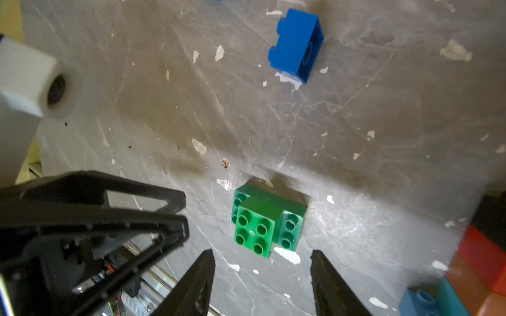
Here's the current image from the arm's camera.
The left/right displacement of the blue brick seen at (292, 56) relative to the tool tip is 2.0 cm right.
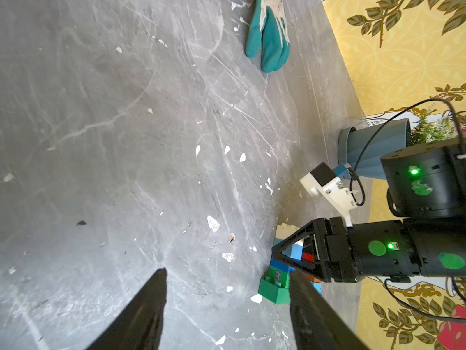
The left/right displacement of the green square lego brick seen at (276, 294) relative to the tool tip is 7.1 cm right.
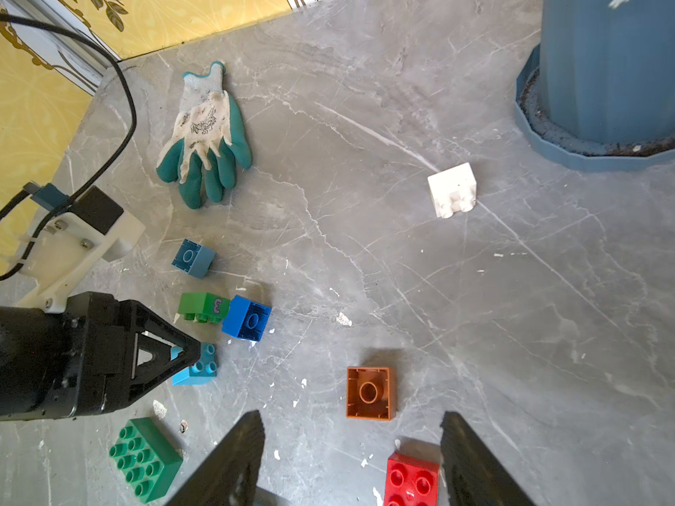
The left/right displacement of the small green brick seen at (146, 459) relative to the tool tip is 17.4 cm left.
